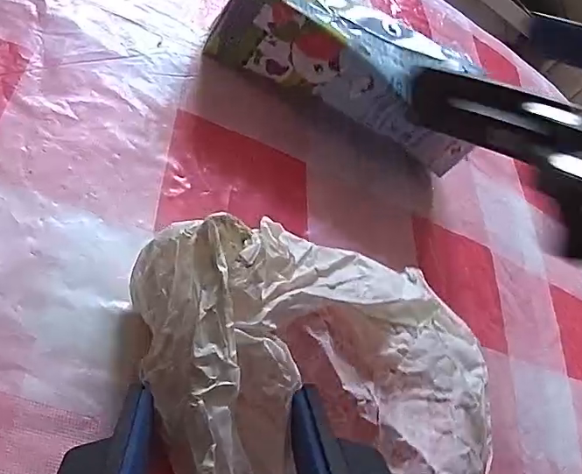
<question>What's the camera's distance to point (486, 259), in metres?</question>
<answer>0.249</answer>
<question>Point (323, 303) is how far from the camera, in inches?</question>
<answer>5.4</answer>
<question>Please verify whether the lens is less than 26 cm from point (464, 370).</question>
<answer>Yes</answer>
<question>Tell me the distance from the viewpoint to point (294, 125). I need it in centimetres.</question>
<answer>21.6</answer>
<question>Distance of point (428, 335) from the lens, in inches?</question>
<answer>5.7</answer>
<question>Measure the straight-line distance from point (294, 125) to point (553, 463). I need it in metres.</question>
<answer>0.186</answer>
